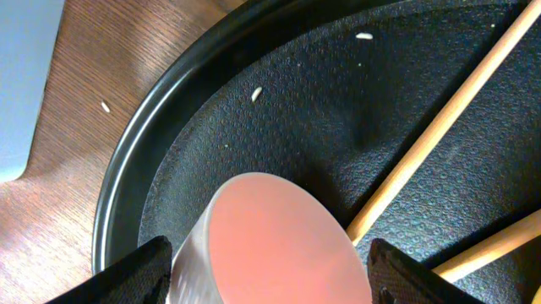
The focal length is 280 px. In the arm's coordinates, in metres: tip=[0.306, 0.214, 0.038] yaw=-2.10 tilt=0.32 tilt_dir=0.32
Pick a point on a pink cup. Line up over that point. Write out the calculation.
Pink cup: pixel (267, 252)
Where the gripper would land: (272, 240)
Error right in the image ≈ -0.001 m
Error up in the image ≈ -0.004 m
Image right, in the arm's axes = (cos(yaw), sin(yaw)) = (cos(-2.10), sin(-2.10)) = (-0.505, -0.863)
Image up, in the arm's axes = (-sin(yaw), cos(yaw)) = (0.863, -0.505)
Move = error right * image right + error up * image up = -0.001 * (-0.505, -0.863) + (-0.004) * (0.863, -0.505) = (-0.003, 0.003) m
Target = tip + move = (0.306, 0.214) + (-0.003, 0.003) = (0.303, 0.217) m
Length of the move = sqrt((-0.003)^2 + 0.003^2) = 0.004 m
Lined up already (within 0.02 m)? 0.004 < 0.02, so yes
